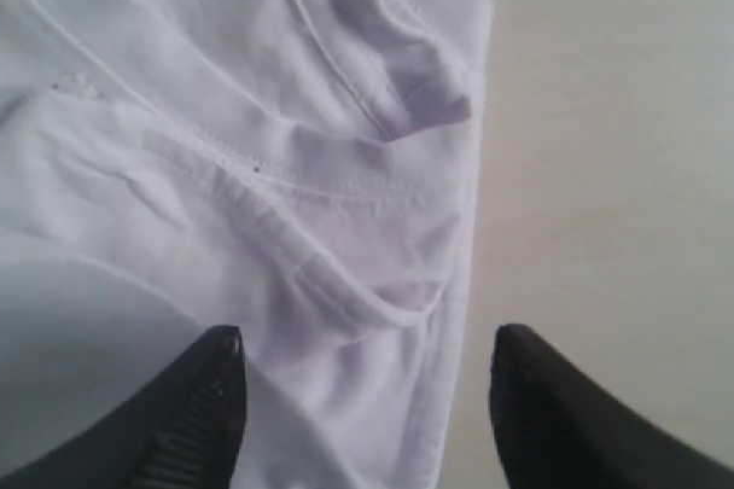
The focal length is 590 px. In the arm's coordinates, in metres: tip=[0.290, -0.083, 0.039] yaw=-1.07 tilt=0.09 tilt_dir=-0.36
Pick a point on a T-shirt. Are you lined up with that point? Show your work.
T-shirt: pixel (281, 202)
Spot straight below the gripper: (357, 278)
Error right in the picture ≈ -0.021 m
Error up in the picture ≈ 0.020 m
Picture right, in the arm's axes = (cos(yaw), sin(yaw)) = (cos(-1.07), sin(-1.07)) = (0.480, -0.877)
Picture up, in the arm's axes = (-sin(yaw), cos(yaw)) = (0.877, 0.480)
Move = error right · picture right + error up · picture up = -0.021 · (0.480, -0.877) + 0.020 · (0.877, 0.480) = (0.007, 0.028) m
Goal = tip + move = (0.290, -0.083) + (0.007, 0.028) = (0.297, -0.055) m
Length of the move = √(0.007² + 0.028²) = 0.029 m
Lined up (within 0.02 m)? 0.029 ≥ 0.02, so no
